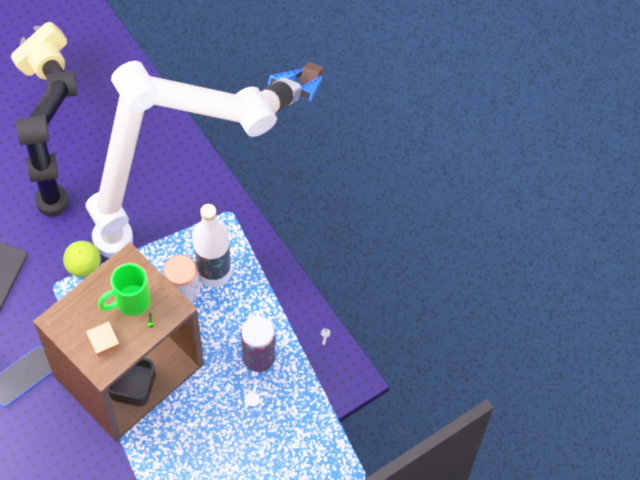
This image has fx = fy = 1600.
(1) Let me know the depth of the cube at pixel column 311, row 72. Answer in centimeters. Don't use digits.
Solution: Three hundred thirty-six centimetres.
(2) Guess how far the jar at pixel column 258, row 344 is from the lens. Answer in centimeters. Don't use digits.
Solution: Three hundred twenty-seven centimetres.
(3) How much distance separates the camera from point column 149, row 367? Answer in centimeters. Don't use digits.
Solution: Three hundred thirty-eight centimetres.
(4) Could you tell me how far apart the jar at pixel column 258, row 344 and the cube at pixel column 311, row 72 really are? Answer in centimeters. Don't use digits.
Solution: Fifty-eight centimetres.
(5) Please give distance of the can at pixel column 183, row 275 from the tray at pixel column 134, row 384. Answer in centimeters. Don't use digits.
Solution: Twenty-five centimetres.
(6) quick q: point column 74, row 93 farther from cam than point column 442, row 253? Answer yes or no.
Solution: No.
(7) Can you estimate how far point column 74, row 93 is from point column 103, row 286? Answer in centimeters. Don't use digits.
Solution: Fifty-three centimetres.
